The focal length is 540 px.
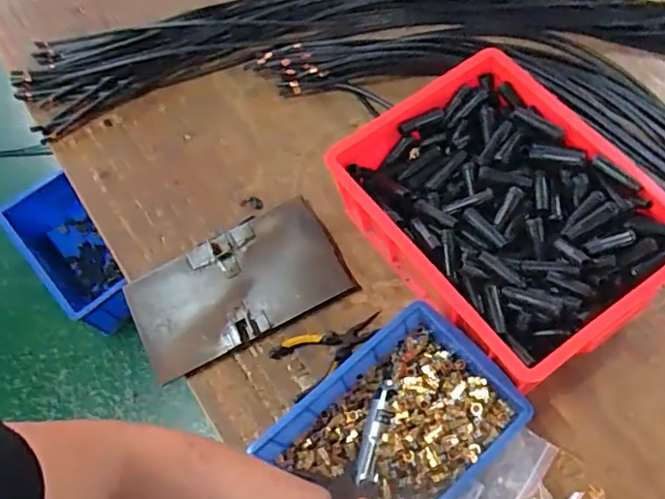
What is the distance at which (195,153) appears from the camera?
0.97m

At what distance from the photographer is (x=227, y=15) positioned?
1.06 metres

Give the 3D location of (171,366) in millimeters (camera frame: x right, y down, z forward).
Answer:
(-220, 167, 787)

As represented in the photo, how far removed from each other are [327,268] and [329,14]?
1.723ft

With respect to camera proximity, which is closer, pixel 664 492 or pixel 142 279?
pixel 664 492

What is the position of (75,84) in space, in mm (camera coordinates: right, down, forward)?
(-445, -288, 1053)

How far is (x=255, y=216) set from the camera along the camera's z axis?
2.899ft

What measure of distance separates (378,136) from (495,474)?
0.47 metres

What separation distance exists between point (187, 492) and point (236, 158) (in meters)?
0.65

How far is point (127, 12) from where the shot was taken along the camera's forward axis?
4.072 ft

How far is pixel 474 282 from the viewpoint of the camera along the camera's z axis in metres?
0.64

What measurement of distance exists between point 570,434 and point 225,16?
93.2cm

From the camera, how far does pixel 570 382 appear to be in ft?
2.27

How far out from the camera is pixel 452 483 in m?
0.60

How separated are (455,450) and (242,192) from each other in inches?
20.89

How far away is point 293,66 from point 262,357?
0.52 metres

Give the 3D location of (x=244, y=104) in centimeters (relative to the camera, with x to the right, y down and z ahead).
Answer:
(-14.7, -25.0, 99.1)

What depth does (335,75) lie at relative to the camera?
98.4 centimetres

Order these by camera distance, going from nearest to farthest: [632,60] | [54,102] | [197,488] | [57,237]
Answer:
[197,488]
[632,60]
[54,102]
[57,237]

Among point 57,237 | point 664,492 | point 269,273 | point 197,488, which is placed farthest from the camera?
point 57,237

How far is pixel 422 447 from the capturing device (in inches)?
24.52

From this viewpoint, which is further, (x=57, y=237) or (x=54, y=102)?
(x=57, y=237)

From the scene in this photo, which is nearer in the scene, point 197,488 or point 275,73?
point 197,488
